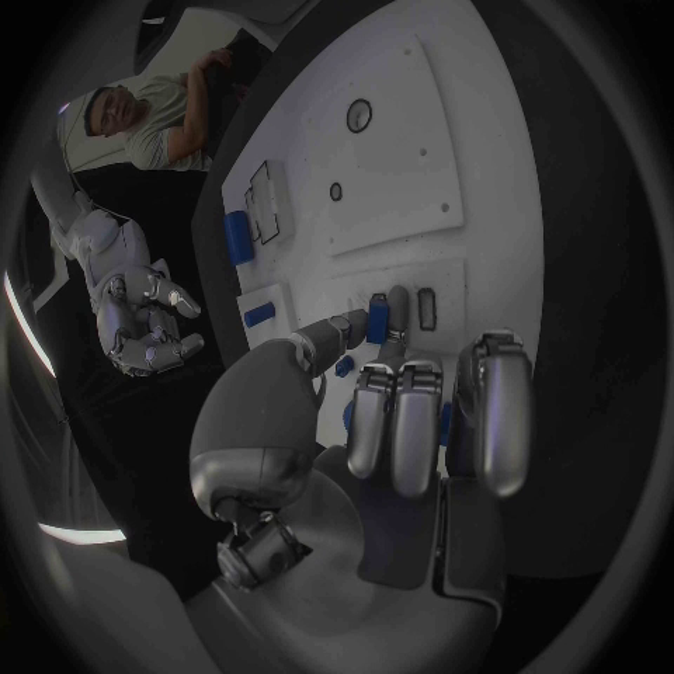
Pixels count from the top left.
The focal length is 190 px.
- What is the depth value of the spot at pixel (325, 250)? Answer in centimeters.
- roughly 17.0 cm
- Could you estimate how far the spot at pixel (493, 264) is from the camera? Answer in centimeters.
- roughly 9.1 cm
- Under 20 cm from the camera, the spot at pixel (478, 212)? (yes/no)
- yes
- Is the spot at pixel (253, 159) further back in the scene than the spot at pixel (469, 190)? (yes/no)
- yes
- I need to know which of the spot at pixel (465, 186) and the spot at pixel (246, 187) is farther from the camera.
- the spot at pixel (246, 187)
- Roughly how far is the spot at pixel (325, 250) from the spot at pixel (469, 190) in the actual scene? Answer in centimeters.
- roughly 12.5 cm
